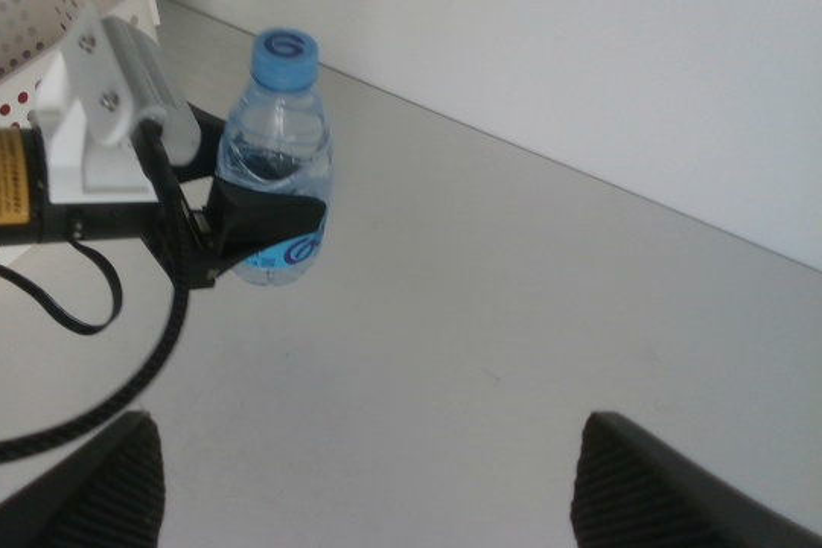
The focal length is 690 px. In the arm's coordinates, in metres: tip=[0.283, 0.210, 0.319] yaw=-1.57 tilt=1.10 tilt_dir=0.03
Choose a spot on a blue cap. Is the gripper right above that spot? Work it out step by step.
Blue cap: pixel (285, 47)
Where the gripper would land: below the image
Gap right in the image: about -0.034 m
Gap up in the image: about 0.231 m
Image right, in the arm's axes = (cos(yaw), sin(yaw)) = (cos(-1.57), sin(-1.57)) = (0.001, -1.000)
Image up, in the arm's axes = (-sin(yaw), cos(yaw)) = (1.000, 0.001)
Move = gap right * image right + gap up * image up = -0.034 * (0.001, -1.000) + 0.231 * (1.000, 0.001) = (0.231, 0.034) m
Target = tip + move = (0.283, 0.210) + (0.231, 0.034) = (0.514, 0.244) m
Length of the move = sqrt(0.231^2 + 0.034^2) = 0.233 m
Lined up (within 0.02 m)? 0.233 >= 0.02, so no
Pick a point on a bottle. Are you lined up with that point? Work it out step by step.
Bottle: pixel (276, 142)
Where the gripper would land: below the image
Gap right in the image: about -0.042 m
Gap up in the image: about 0.208 m
Image right, in the arm's axes = (cos(yaw), sin(yaw)) = (cos(-1.57), sin(-1.57)) = (0.001, -1.000)
Image up, in the arm's axes = (-sin(yaw), cos(yaw)) = (1.000, 0.001)
Move = gap right * image right + gap up * image up = -0.042 * (0.001, -1.000) + 0.208 * (1.000, 0.001) = (0.208, 0.042) m
Target = tip + move = (0.283, 0.210) + (0.208, 0.042) = (0.491, 0.252) m
Length of the move = sqrt(0.208^2 + 0.042^2) = 0.212 m
Lined up (within 0.02 m)? 0.212 >= 0.02, so no
